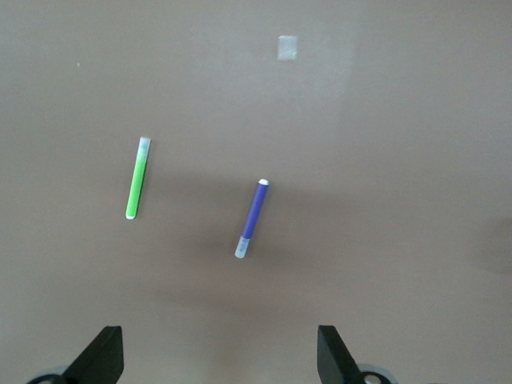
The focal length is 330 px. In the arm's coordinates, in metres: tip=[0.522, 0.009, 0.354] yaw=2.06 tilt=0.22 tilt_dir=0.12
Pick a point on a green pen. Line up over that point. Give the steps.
Green pen: at (141, 162)
Spot straight below the gripper: (253, 181)
Gap right in the image ≈ -0.171 m
Gap up in the image ≈ 0.031 m
Image right, in the arm's axes = (cos(yaw), sin(yaw)) = (cos(2.06), sin(2.06)) = (-0.470, 0.883)
Image up, in the arm's axes = (-sin(yaw), cos(yaw)) = (-0.883, -0.470)
Move = gap right × image right + gap up × image up = -0.171 × (-0.470, 0.883) + 0.031 × (-0.883, -0.470) = (0.053, -0.166) m
New position = tip + move = (0.522, 0.009) + (0.053, -0.166) = (0.575, -0.157) m
Length of the move = √(0.053² + (-0.166)²) = 0.174 m
Already lined up (within 0.02 m)? 0.174 ≥ 0.02, so no
